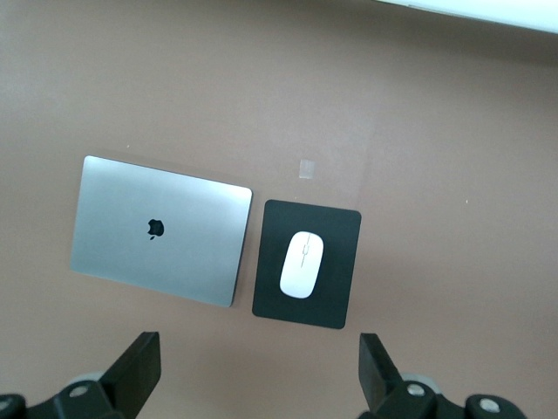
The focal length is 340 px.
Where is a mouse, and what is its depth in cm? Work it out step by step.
Pixel: (302, 259)
Edge pixels: (293, 297), (310, 232)
Span in pixels = √((310 - 293)² + (297 - 232)²) = 67 px
Physical span ≈ 11.5 cm
Distance from the camera = focal length · physical span / span in pixels = 340 · 11.5 / 67 = 58.4 cm
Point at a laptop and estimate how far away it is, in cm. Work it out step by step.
Pixel: (159, 230)
Edge pixels: (76, 214), (241, 248)
Span in pixels = √((241 - 76)² + (248 - 214)²) = 168 px
Physical span ≈ 30.2 cm
Distance from the camera = focal length · physical span / span in pixels = 340 · 30.2 / 168 = 61.1 cm
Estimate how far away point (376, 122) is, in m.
0.546
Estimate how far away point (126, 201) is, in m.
0.584
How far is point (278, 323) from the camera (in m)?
0.590
